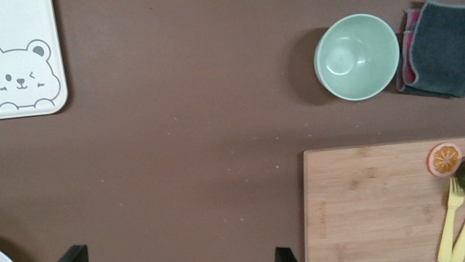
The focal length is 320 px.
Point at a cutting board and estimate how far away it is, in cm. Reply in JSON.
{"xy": [375, 203], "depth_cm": 53.5}
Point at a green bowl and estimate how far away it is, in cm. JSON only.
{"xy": [356, 56], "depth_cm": 48.6}
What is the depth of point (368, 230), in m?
0.544
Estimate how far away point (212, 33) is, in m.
0.487
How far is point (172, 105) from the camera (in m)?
0.505
